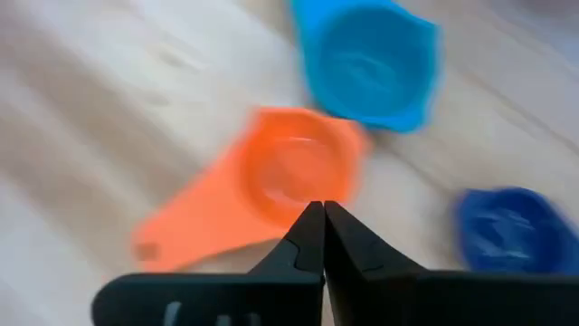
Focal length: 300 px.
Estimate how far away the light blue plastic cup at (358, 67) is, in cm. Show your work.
Physical span ~ 6.9 cm
Edge pixels: (304, 67), (438, 67)
Span in the image = 438 - 304 = 134 px
Distance from the camera = focal length * physical span / span in the image = 300 * 6.9 / 134 = 15.4 cm
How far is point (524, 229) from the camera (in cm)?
15.4
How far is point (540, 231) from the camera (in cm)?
15.3
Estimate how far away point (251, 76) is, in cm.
17.9
